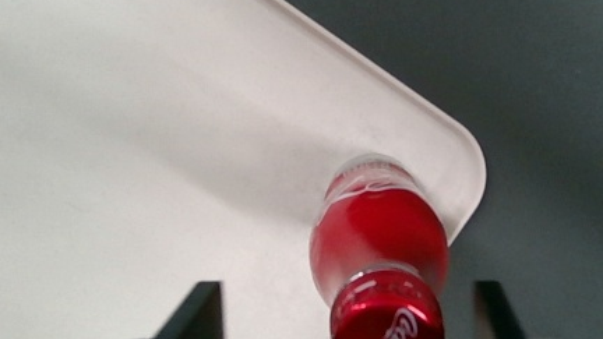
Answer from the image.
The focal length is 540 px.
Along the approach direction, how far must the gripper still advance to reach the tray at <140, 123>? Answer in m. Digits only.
0.156
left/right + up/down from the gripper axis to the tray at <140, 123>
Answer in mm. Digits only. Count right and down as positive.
(-125, -29)
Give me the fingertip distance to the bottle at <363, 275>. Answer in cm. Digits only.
2.3
